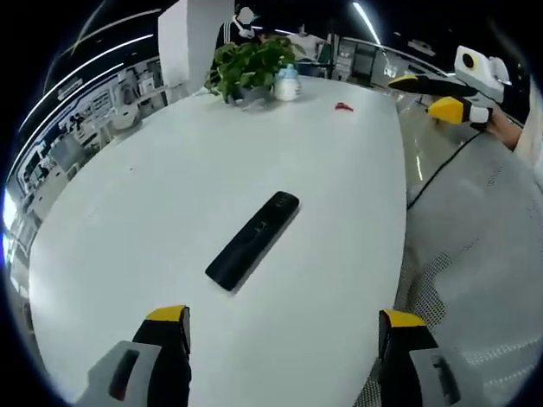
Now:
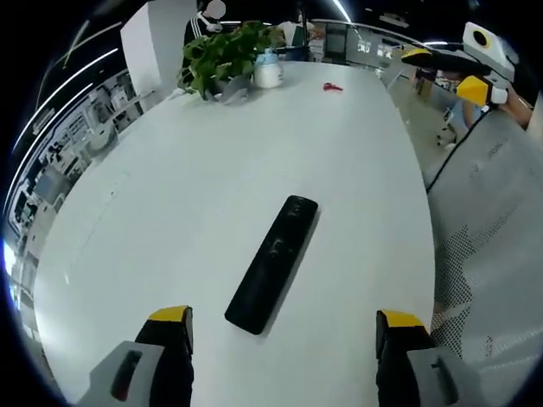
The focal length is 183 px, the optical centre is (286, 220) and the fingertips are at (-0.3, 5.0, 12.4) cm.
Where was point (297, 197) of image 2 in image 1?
[283, 193]
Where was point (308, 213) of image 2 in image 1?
[289, 206]
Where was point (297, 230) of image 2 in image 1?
[277, 218]
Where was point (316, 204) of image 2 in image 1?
[298, 200]
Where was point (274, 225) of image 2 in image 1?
[260, 211]
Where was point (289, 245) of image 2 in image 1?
[269, 228]
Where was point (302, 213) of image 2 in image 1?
[284, 206]
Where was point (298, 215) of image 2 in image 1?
[281, 206]
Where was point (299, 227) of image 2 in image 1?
[280, 216]
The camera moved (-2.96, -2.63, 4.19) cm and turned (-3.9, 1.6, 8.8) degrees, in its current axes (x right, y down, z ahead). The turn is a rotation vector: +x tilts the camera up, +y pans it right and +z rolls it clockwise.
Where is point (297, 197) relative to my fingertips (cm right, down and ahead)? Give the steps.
In image 1: (283, 193)
Lens distortion: small
Corrected for the turn = (283, 193) rotated by (3.9, -1.6, -8.8) degrees = (273, 181)
Shift in x = 273 - 297 = -24 px
Pixels from centre = 273 - 286 = -13 px
Depth = (focal length × move right - pixels from centre × move ahead) / shift = (183 × (-2.96) - (-13) × 4.19) / (-24) = (-541.68 - (-54.47)) / (-24) = -487.21 / (-24) = 20.3 cm
Right of the camera = (x - centre x) × depth / focal length = (297 - 286) × 20.3 / 183 = 1.2 cm
Down from the camera = (y - centre y) × depth / focal length = (197 - 220) × 20.3 / 183 = -2.6 cm
Offset = (right, down, depth) - fingertips = (1.2, -2.6, 20.3) - (-0.3, 5.0, 12.4) = (1.5, -7.6, 7.9) cm
Between the fingers? no
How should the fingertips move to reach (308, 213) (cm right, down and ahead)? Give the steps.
In image 1: (289, 206)
Lens distortion: small
Corrected for the turn = (289, 206) rotated by (3.9, -1.6, -8.8) degrees = (281, 194)
Shift in x = 281 - 308 = -27 px
Pixels from centre = 281 - 286 = -5 px
Depth = (focal length × move right - pixels from centre × move ahead) / shift = (183 × (-2.96) - (-5) × 4.19) / (-27) = (-541.68 - (-20.95)) / (-27) = -520.73 / (-27) = 19.3 cm
Right of the camera = (x - centre x) × depth / focal length = (308 - 286) × 19.3 / 183 = 2.3 cm
Down from the camera = (y - centre y) × depth / focal length = (213 - 220) × 19.3 / 183 = -0.7 cm
Offset = (right, down, depth) - fingertips = (2.3, -0.7, 19.3) - (-0.3, 5.0, 12.4) = (2.6, -5.7, 6.9) cm
Between the fingers? no
